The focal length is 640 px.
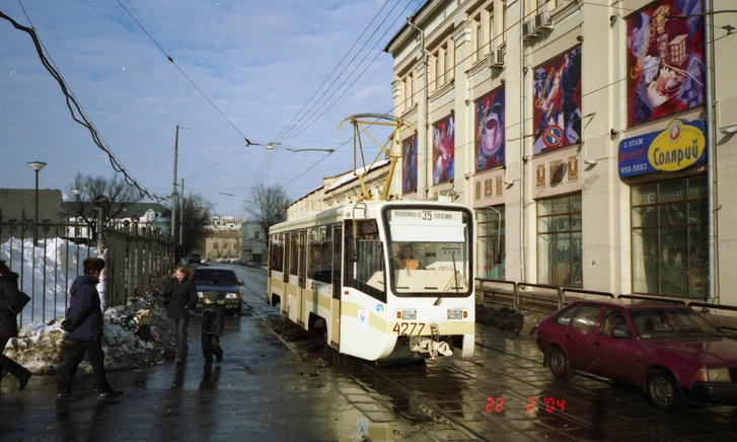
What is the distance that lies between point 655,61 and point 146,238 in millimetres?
17351

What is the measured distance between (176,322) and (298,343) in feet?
14.5

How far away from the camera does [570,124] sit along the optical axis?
20.2 metres

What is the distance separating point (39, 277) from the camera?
2088 centimetres

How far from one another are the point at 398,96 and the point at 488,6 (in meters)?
12.2

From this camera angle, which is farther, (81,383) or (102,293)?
(102,293)

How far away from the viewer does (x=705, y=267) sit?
50.5 ft

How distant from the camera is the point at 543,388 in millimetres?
10141

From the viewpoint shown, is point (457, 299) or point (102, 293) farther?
point (102, 293)

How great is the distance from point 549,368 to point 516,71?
14.3 meters

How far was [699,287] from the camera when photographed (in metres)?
15.6

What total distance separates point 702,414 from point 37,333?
10170 mm

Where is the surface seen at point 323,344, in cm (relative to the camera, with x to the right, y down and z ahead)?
(-106, 292, 1529)

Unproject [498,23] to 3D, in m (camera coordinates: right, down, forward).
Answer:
(5.01, -7.62, 24.91)

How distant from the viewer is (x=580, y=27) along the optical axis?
1975 cm

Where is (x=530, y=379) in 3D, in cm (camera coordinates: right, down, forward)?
(275, 269, 1091)

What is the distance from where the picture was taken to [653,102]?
54.7 feet

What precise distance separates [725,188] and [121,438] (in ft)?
44.2

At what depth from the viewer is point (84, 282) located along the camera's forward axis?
8594 mm

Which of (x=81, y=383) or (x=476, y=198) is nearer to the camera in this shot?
(x=81, y=383)

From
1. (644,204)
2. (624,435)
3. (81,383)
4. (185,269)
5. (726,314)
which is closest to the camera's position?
(624,435)

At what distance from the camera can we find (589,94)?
1916cm

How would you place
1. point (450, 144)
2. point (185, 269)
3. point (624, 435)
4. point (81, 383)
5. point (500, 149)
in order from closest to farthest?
point (624, 435)
point (81, 383)
point (185, 269)
point (500, 149)
point (450, 144)
